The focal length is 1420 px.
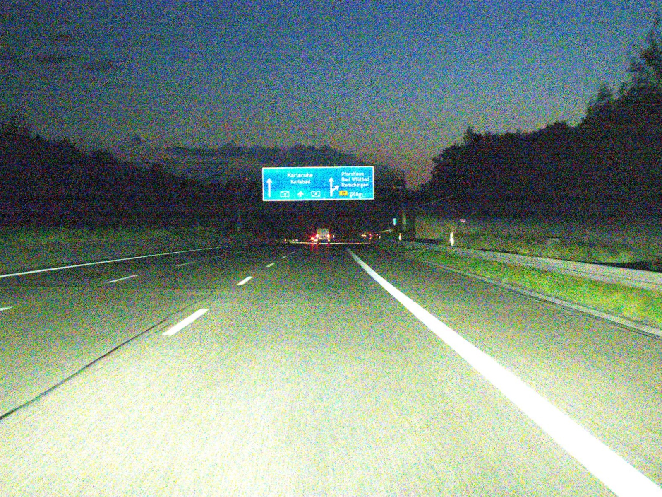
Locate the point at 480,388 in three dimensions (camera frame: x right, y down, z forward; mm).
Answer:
(1423, 1328, 13556)

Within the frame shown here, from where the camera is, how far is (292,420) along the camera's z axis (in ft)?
36.3

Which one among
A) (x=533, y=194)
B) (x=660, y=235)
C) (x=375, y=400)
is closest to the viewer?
(x=375, y=400)

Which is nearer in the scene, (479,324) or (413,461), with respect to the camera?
(413,461)

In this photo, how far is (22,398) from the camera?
12154mm

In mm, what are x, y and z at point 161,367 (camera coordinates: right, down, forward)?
(-1781, 1247, 14901)

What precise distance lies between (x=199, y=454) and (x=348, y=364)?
638 cm

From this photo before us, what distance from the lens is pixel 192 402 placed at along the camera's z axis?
12.1 metres

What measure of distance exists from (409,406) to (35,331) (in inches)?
365

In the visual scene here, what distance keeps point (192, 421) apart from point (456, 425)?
205 cm

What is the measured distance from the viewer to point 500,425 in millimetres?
11024

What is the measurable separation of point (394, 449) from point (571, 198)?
39163mm

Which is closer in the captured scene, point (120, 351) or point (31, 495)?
point (31, 495)

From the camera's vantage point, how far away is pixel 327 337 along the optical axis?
1943 centimetres

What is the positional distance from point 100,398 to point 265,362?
12.2 feet

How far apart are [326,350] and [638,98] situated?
28251mm

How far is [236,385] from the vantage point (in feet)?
44.5

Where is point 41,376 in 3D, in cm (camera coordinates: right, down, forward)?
(-287, 126, 1406)

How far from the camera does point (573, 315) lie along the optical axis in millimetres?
25042

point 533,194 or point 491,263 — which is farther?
point 533,194

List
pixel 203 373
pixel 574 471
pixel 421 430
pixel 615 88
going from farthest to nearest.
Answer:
1. pixel 615 88
2. pixel 203 373
3. pixel 421 430
4. pixel 574 471

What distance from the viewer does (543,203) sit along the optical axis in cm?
5489

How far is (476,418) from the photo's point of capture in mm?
11343
